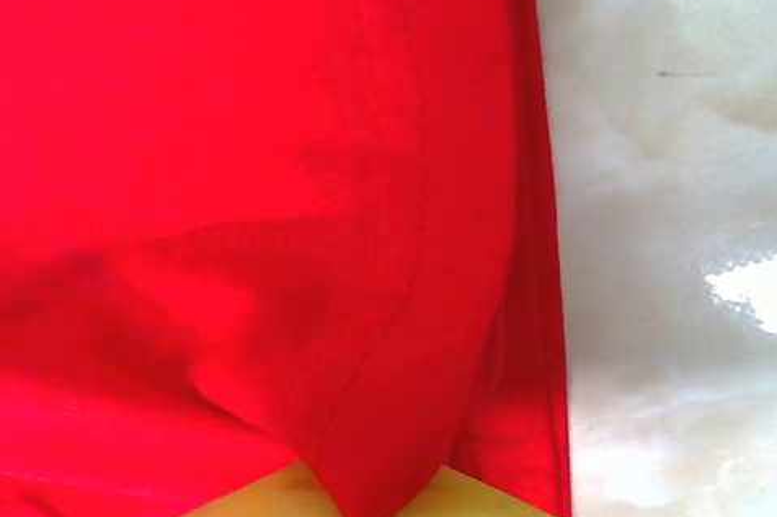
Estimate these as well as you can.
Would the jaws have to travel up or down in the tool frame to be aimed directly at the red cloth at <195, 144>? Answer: Go up.
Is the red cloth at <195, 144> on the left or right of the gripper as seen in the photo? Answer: I'd say left.
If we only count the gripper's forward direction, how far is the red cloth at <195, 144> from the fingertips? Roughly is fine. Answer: The red cloth at <195, 144>: 3 centimeters.
